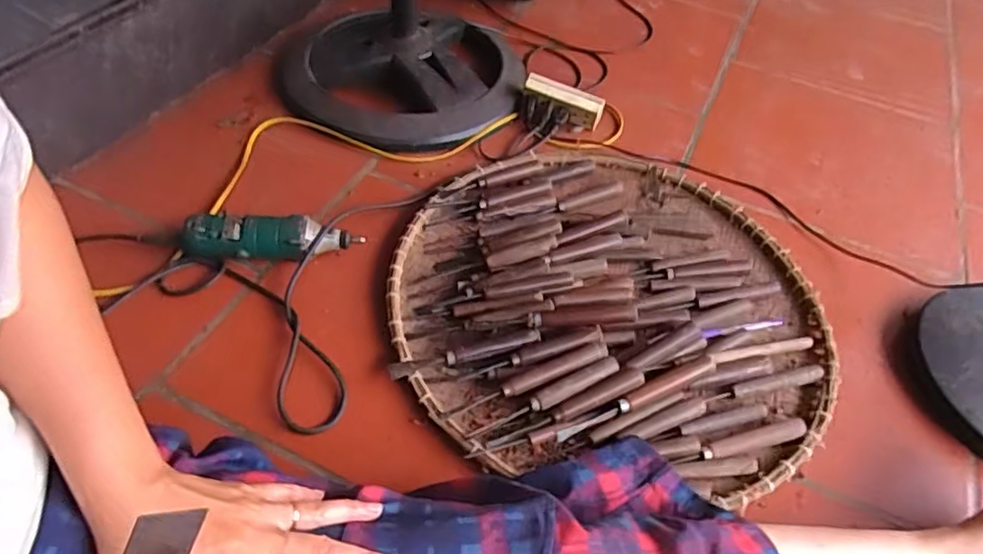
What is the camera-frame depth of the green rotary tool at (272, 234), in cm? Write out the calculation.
Opposite edges: (178, 236), (364, 237)
Physical span across the line of sight ~ 22.5 cm
Span in pixels = sqrt((364 - 178)**2 + (237 - 236)**2) = 186 px
Focal length ~ 640 px
Depth = focal length * physical span / span in pixels = 640 * 22.5 / 186 = 77.4 cm
